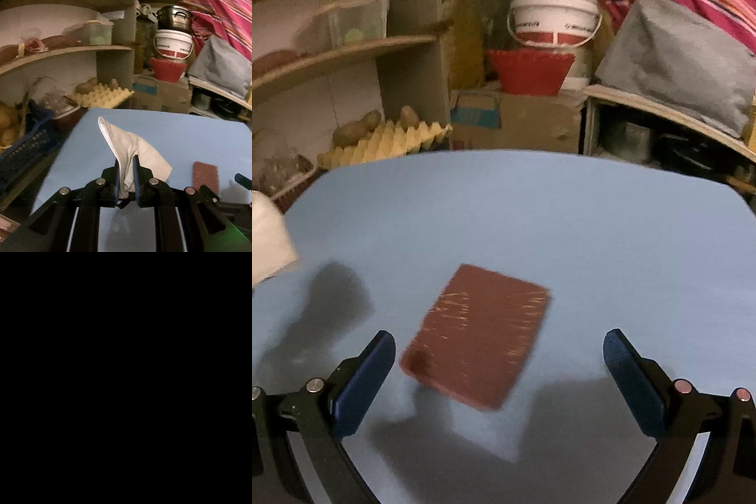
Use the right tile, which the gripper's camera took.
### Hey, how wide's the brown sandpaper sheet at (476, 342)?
0.06 metres

